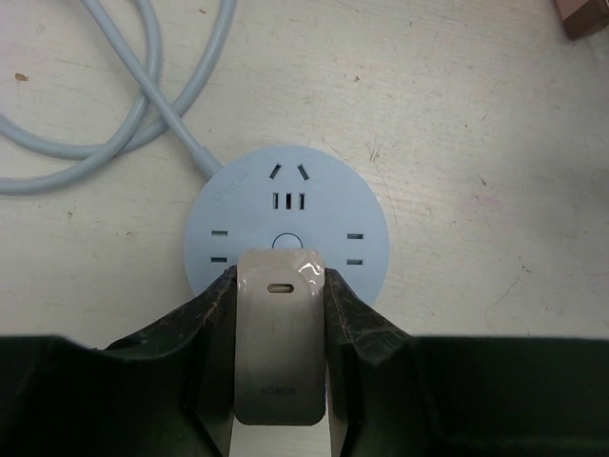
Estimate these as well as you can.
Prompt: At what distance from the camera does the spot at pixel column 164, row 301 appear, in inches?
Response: Roughly 8.2 inches.

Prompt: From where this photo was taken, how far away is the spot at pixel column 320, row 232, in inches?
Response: 7.2 inches from the camera.

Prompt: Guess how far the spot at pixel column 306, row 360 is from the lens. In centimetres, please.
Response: Roughly 11.4 centimetres.

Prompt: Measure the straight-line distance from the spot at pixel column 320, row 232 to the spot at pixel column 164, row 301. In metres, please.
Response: roughly 0.097 metres

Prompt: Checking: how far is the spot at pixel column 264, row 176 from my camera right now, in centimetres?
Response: Looks like 18.1 centimetres.

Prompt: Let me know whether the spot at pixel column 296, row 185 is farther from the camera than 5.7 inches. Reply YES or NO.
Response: YES

